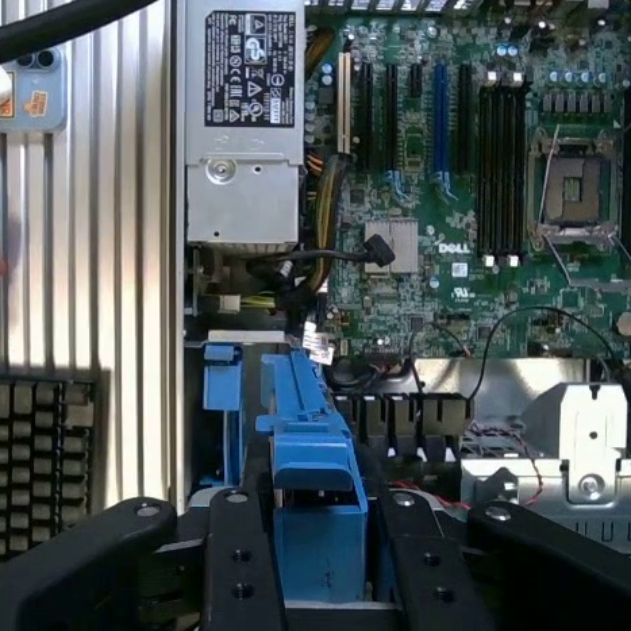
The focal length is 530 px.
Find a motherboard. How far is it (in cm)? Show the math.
Location: (512, 145)
Edges: (492, 12), (494, 356)
Size in pixels = sqrt((494 - 492)**2 + (356 - 12)**2) = 344 px
True size ~ 29.0 cm
Depth = focal length * true size / size in pixels = 530 * 29.0 / 344 = 44.7 cm
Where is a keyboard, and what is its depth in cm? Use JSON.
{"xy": [19, 445], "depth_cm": 43.5}
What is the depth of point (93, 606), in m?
0.088
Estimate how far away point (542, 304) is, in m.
0.456
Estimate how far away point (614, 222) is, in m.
0.450
